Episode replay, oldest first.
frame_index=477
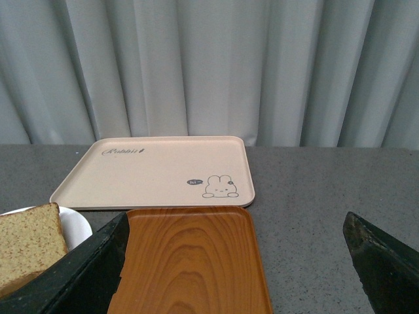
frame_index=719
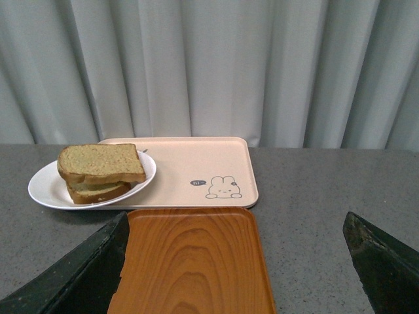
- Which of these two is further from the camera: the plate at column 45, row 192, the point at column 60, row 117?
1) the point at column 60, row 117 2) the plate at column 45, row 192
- 1
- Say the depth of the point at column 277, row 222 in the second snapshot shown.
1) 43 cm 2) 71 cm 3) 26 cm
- 1
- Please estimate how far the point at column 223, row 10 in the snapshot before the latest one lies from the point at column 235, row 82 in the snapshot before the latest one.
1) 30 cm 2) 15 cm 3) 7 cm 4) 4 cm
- 2
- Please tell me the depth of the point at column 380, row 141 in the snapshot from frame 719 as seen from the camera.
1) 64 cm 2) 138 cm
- 1
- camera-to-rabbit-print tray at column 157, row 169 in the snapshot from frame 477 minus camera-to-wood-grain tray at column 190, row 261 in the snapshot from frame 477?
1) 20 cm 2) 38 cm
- 1
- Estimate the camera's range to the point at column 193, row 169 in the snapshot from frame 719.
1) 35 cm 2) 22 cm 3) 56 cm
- 3
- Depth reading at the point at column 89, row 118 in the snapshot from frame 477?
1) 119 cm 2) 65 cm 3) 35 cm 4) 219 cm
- 2
